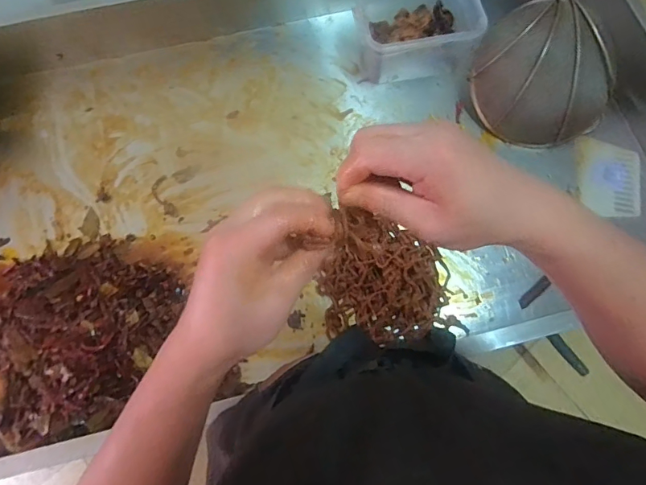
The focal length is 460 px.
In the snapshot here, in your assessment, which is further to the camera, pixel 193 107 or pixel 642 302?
pixel 193 107

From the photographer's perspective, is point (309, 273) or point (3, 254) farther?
point (3, 254)

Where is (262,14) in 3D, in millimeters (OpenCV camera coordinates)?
(-135, -511, 964)

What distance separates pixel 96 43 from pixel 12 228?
425 mm

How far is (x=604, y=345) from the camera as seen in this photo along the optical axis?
0.34 metres

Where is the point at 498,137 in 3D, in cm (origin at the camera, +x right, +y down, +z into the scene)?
(34.2, -20.8, 87.7)

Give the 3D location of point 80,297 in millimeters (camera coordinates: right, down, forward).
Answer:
(-391, 85, 746)

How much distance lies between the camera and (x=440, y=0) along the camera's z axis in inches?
33.47

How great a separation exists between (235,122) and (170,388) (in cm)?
68.7

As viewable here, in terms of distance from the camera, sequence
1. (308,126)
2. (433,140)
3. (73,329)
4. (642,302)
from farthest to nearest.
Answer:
(308,126), (73,329), (642,302), (433,140)

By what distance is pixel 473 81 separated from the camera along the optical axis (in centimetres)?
85.8

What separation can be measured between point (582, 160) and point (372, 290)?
0.47 metres

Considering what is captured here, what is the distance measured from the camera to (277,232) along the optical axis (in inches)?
11.25

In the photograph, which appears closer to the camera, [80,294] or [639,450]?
[639,450]

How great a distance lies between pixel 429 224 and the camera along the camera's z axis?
0.28 m

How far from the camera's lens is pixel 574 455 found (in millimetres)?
276

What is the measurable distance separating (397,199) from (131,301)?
61.0 cm

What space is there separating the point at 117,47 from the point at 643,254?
1.03 metres

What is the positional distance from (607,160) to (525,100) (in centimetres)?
19.1

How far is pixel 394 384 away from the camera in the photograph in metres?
0.35

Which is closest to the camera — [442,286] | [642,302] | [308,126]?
[642,302]

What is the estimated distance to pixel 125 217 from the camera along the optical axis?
0.86m

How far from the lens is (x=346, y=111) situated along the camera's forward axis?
909mm
